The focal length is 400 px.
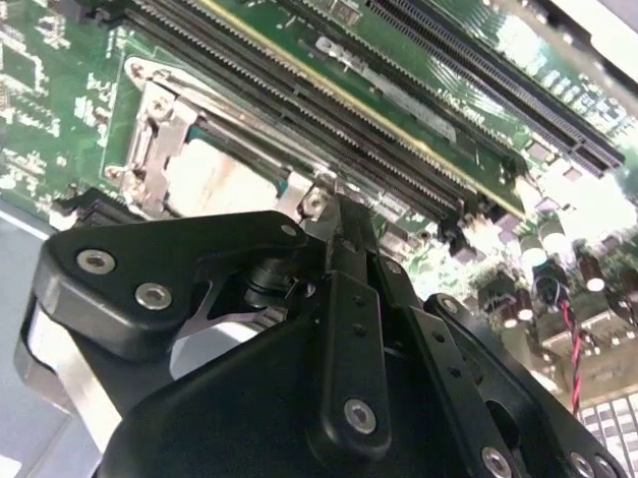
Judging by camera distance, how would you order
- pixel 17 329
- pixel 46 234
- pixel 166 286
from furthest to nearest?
pixel 46 234 > pixel 17 329 > pixel 166 286

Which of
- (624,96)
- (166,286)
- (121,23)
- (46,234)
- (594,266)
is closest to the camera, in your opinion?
(624,96)

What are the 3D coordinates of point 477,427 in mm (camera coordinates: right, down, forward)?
(29, 34, 72)

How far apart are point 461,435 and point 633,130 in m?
0.113

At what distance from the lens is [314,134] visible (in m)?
0.147

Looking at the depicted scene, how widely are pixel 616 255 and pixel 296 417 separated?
0.486 ft

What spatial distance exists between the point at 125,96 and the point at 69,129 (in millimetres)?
39

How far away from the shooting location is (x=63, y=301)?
68 millimetres

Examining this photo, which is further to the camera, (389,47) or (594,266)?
(594,266)

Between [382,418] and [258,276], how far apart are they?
2.18 inches

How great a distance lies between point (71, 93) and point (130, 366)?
13.9 centimetres

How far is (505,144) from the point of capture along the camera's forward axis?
0.135 meters

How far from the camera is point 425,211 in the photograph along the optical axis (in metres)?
0.156

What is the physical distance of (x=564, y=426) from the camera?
8.9 cm

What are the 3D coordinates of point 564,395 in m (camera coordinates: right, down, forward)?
(0.103, 0.066, 0.168)

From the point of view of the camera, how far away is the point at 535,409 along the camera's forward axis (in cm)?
9.2

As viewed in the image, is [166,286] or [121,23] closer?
[166,286]

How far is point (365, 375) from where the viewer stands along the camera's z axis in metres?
0.073

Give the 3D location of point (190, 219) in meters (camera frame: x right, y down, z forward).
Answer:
(-0.032, -0.005, 0.099)

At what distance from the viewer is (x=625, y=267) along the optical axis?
156 mm

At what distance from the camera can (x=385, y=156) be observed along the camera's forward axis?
14.4cm

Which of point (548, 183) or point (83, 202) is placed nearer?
point (548, 183)

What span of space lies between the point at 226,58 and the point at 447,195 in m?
0.091
